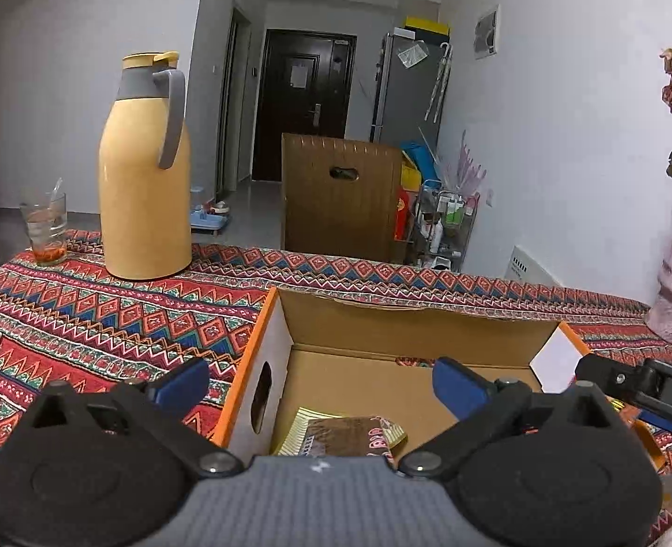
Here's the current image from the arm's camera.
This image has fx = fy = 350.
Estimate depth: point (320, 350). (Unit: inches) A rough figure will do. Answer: 14 in
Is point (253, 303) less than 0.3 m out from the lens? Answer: no
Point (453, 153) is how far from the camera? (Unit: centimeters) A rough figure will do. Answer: 236 cm
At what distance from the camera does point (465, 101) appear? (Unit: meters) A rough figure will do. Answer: 2.13 m
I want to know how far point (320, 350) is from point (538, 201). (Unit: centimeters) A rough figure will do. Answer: 132 cm
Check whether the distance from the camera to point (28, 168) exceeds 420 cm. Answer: no
